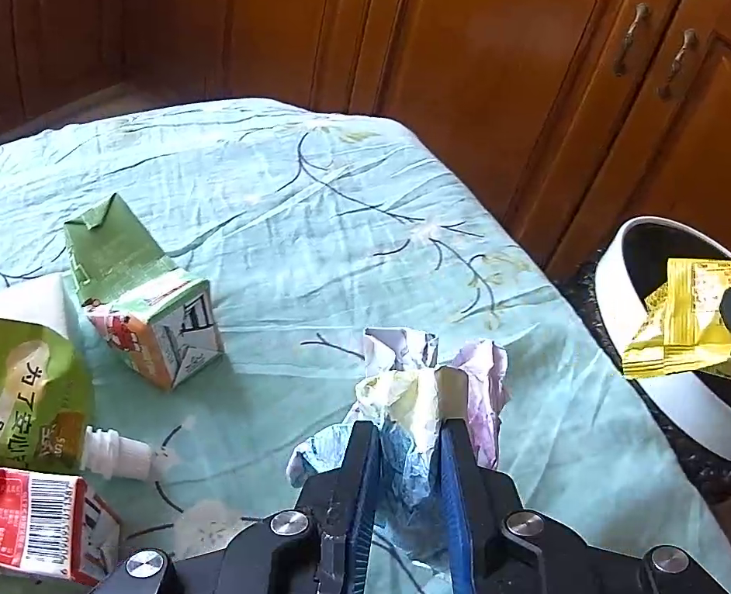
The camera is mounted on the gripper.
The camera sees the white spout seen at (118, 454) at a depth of 15.1 centimetres.
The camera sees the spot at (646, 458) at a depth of 19.8 centimetres.
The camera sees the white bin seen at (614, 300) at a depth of 25.0 centimetres.
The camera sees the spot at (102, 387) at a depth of 18.6 centimetres.
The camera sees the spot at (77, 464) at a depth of 14.3 centimetres.
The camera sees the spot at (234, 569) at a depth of 6.6 centimetres.
